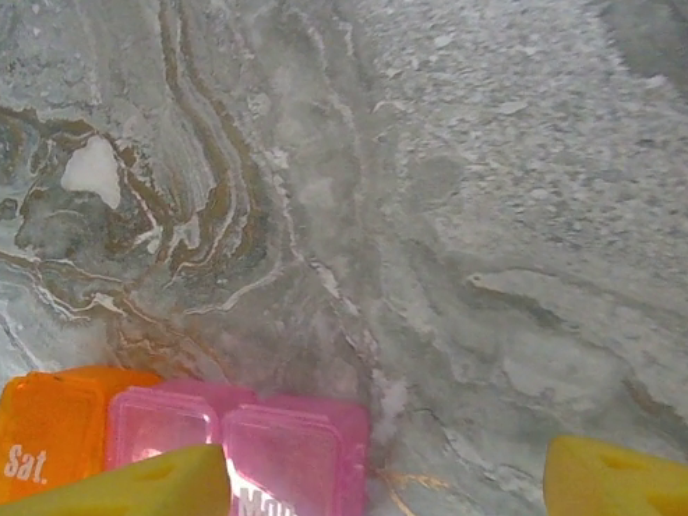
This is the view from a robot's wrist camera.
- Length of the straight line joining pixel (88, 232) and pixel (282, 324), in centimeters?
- Approximately 6.5 cm.
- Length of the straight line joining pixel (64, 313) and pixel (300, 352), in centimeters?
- Approximately 7.4 cm.
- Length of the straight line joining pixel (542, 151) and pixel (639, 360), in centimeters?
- Approximately 4.9 cm.
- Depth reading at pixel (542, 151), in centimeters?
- Approximately 11.8 cm.
